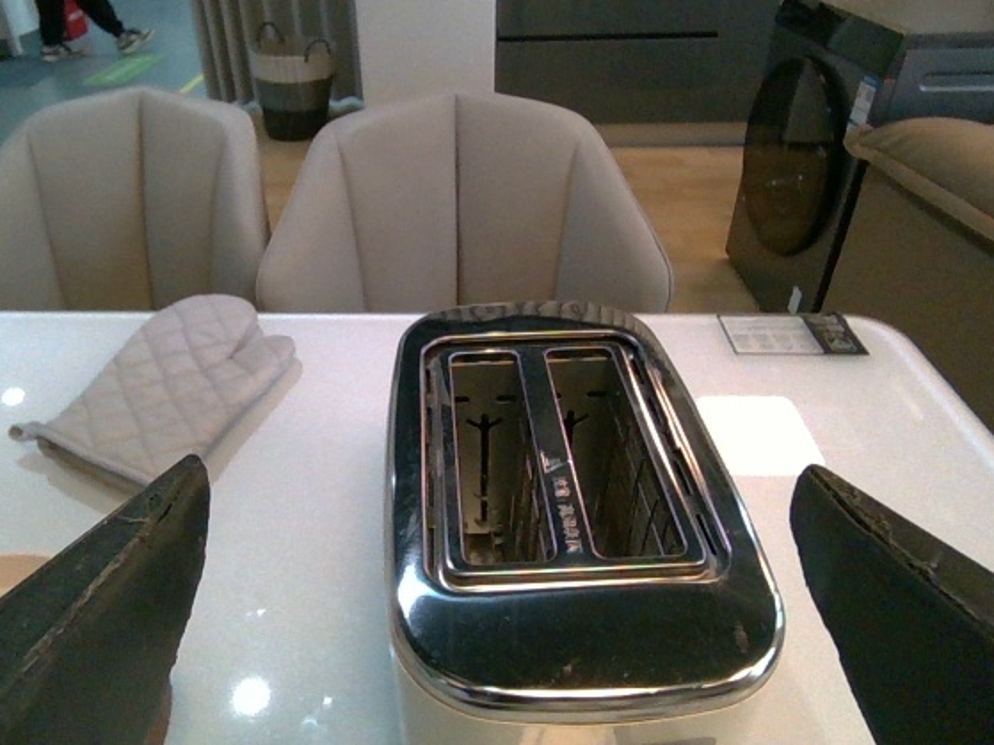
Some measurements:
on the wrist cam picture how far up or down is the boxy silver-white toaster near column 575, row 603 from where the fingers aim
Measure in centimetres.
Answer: 15.1 cm down
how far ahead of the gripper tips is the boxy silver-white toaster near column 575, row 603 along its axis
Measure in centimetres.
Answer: roughly 10.0 cm
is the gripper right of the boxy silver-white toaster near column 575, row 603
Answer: no
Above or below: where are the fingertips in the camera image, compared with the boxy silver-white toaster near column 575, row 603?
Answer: above
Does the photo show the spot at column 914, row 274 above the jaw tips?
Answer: yes
